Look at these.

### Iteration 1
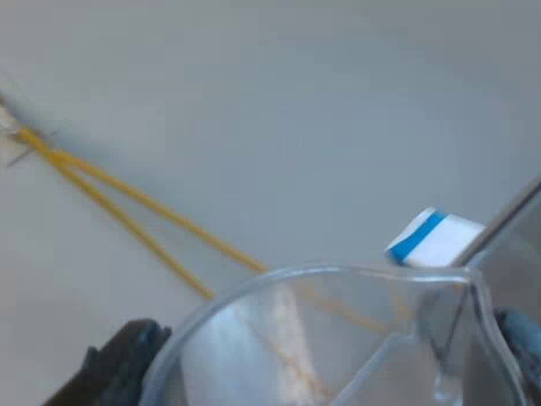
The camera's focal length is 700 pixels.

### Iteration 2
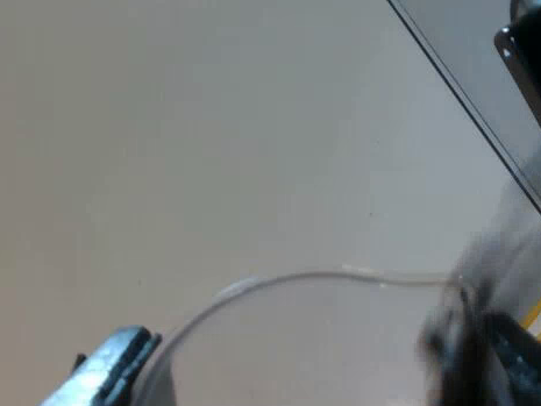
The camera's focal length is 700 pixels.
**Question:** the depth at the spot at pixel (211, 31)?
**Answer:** 29.0 inches

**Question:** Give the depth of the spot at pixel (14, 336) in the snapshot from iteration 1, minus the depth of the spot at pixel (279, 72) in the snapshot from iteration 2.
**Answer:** 7.3 inches

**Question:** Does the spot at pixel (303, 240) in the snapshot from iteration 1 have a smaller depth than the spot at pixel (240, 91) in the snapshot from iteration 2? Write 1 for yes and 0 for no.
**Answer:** 0

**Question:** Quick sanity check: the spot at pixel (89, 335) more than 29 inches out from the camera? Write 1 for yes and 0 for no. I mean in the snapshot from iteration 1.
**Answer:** 1

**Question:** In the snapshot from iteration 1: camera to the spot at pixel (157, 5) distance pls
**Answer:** 36.4 inches

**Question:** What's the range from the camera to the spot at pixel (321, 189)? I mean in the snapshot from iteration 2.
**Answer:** 30.5 inches

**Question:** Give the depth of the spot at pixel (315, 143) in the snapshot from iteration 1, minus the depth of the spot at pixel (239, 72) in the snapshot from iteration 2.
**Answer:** 12.6 inches

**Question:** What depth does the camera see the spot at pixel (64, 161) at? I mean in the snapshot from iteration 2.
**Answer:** 28.8 inches

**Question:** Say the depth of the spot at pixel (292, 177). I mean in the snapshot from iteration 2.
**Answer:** 30.3 inches

